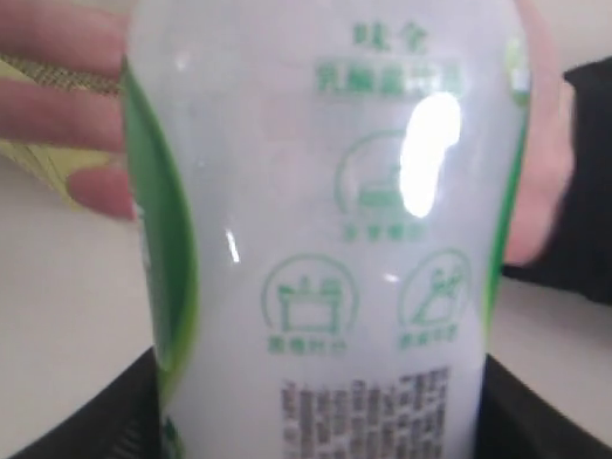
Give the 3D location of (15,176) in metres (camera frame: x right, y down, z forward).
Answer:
(-0.132, -0.024, 0.266)

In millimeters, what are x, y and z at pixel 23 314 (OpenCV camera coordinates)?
(-130, 39, 270)

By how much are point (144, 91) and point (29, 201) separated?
0.735 ft

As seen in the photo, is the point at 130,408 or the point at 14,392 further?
the point at 14,392

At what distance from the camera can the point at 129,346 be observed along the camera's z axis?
0.270 meters

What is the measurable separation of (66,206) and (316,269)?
0.227 m

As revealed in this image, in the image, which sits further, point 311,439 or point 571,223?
point 571,223

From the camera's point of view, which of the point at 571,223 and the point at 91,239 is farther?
the point at 91,239

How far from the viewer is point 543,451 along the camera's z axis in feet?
0.260

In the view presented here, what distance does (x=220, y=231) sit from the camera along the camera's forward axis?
7.0 cm

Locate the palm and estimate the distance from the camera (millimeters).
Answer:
[40, 109], 146 millimeters

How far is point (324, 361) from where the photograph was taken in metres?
0.071

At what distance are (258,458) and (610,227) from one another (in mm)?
162

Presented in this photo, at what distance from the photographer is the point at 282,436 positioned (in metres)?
0.074

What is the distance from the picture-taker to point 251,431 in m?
0.075

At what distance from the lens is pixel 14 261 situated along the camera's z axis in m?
0.268

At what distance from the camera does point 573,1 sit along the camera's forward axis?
261 millimetres

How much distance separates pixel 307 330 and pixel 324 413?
0.45 inches
